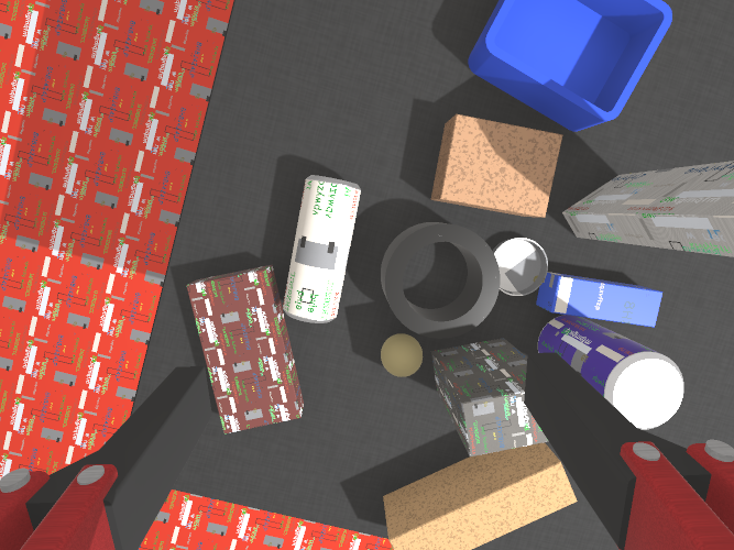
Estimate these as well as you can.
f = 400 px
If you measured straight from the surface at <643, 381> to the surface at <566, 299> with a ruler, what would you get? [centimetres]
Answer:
10.0
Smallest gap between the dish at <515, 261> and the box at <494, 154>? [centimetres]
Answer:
2.2
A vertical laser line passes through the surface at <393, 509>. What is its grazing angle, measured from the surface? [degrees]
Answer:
0
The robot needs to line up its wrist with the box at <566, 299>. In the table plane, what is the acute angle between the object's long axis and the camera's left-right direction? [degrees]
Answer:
9
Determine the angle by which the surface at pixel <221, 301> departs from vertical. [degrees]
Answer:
90
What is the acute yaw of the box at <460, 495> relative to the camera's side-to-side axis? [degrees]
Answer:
24
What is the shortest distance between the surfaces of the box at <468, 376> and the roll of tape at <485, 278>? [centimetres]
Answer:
2.8
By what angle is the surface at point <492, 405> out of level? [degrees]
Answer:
0
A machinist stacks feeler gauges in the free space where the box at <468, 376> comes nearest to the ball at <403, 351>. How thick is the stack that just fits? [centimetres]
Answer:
1.4
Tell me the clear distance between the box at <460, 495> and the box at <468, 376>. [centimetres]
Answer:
6.5
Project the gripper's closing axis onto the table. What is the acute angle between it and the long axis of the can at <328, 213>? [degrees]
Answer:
77
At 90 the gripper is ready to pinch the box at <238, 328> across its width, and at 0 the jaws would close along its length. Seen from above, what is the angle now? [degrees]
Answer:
81
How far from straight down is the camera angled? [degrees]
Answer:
10
